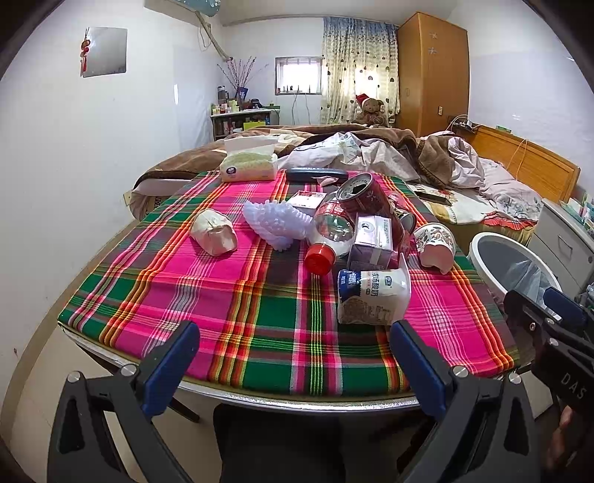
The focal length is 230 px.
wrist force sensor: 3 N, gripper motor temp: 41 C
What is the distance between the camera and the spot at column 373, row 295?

17.0 centimeters

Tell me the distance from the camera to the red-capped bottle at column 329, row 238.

24.2 centimeters

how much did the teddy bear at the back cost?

I can't tell its price from a photo.

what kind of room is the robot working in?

It looks like a bedroom, with a bed and a wardrobe behind the table.

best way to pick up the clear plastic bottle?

Grip the body gently, don't crush it

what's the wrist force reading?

The wrist force sensor reads 3 N.

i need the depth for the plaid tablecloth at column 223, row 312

21.2 centimeters

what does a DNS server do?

It translates domain names into IP addresses.

